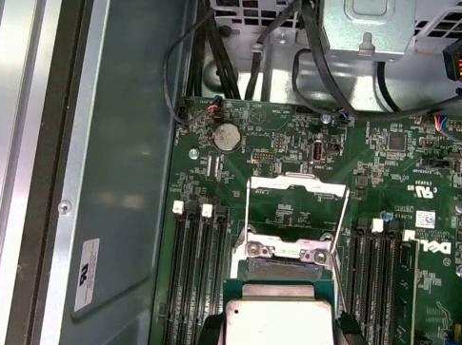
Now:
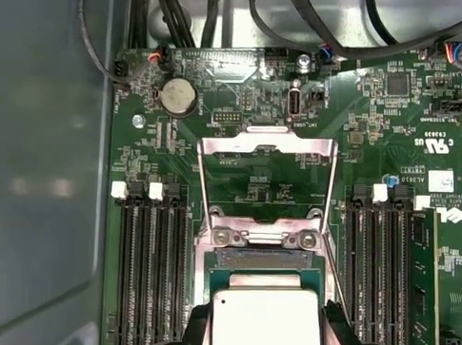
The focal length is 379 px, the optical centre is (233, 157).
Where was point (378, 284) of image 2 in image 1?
[371, 295]
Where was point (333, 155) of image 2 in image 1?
[346, 196]
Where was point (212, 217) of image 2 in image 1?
[248, 233]
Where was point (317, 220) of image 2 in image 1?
[328, 243]
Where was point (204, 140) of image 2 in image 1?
[252, 178]
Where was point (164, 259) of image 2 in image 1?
[207, 263]
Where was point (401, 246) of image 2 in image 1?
[391, 267]
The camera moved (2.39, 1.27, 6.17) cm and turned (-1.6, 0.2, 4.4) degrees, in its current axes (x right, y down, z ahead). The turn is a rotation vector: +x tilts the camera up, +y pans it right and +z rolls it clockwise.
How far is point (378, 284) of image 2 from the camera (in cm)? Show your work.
Same point in image 1: (371, 295)
Lens distortion: small
With the camera's turn undone = (371, 295) rotated by (1.6, -0.2, -4.4) degrees = (378, 272)
Disparity in y = 272 − 284 = -12 px
Pixels from centre = 272 − 157 = 115 px
Depth = (focal length × move down − pixels from centre × move ahead) ÷ disparity = (379 × 1.27 − 115 × 6.17) ÷ (-12) = (481.33 − 709.55) ÷ (-12) = -228.22 ÷ (-12) = 19.0 cm
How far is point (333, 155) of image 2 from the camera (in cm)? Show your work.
Same point in image 1: (346, 196)
Lens distortion: small
With the camera's turn undone = (346, 196) rotated by (1.6, -0.2, -4.4) degrees = (347, 177)
Disparity in y = 177 − 155 = 22 px
Pixels from centre = 177 − 157 = 20 px
Depth = (focal length × move down − pixels from centre × move ahead) ÷ disparity = (379 × 1.27 − 20 × 6.17) ÷ 22 = (481.33 − 123.4) ÷ 22 = 357.93 ÷ 22 = 16.3 cm
